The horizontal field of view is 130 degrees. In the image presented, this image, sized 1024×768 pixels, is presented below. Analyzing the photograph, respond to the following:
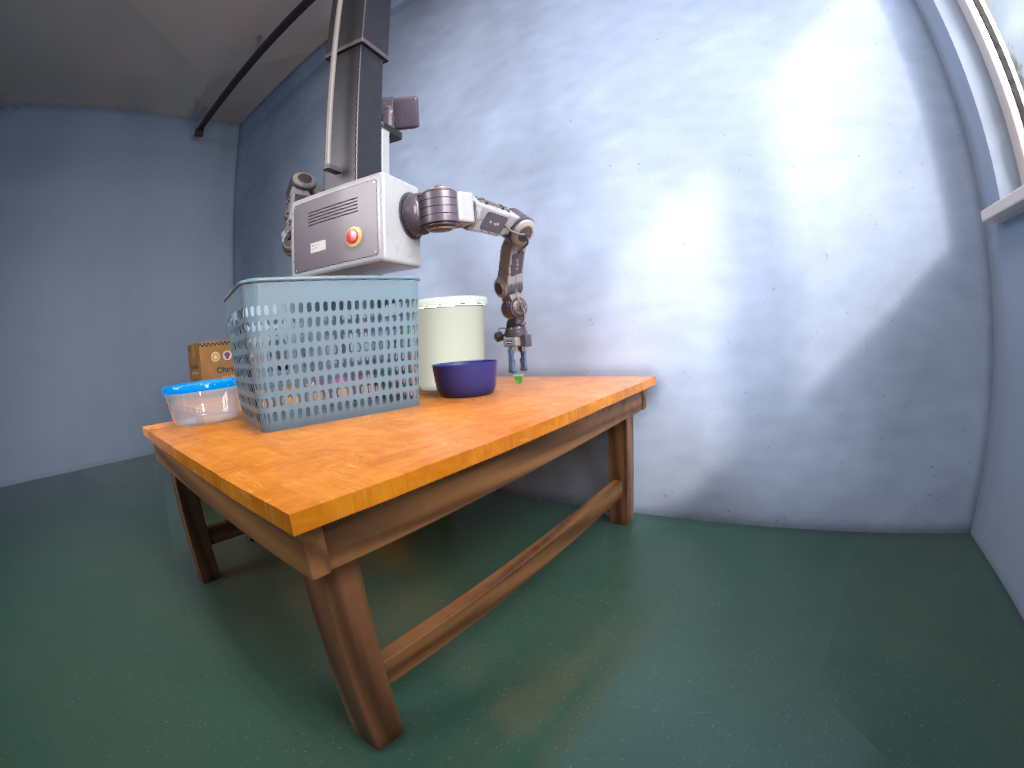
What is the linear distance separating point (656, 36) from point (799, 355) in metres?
1.10

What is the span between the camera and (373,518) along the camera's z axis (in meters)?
0.51

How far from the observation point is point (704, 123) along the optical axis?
3.594ft

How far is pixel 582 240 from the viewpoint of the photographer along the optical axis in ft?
4.54

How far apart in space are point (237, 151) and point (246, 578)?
3.45 meters

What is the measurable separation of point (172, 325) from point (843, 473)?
3840 millimetres

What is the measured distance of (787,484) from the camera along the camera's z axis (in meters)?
1.11

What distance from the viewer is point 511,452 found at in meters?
0.74

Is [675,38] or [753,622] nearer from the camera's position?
[753,622]

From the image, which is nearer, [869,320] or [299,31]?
[869,320]

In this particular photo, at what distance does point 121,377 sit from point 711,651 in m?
3.53

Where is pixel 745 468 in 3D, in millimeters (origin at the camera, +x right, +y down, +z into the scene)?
(683, 247, 1179)

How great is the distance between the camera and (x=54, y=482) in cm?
169.7

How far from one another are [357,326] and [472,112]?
1.16 m

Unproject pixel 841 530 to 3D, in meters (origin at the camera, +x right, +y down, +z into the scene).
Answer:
(0.958, 0.426, 1.016)

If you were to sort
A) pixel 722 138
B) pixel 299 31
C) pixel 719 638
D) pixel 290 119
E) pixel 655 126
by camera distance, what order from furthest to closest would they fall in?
pixel 290 119 > pixel 299 31 > pixel 655 126 > pixel 722 138 > pixel 719 638

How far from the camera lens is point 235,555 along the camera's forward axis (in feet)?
3.78

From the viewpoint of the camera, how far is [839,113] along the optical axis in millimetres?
859

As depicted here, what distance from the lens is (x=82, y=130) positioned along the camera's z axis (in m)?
1.77

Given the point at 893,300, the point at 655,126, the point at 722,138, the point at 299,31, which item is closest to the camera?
the point at 893,300

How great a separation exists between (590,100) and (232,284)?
3024 mm

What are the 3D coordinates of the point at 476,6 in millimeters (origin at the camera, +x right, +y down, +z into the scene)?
(-154, -1634, 1463)
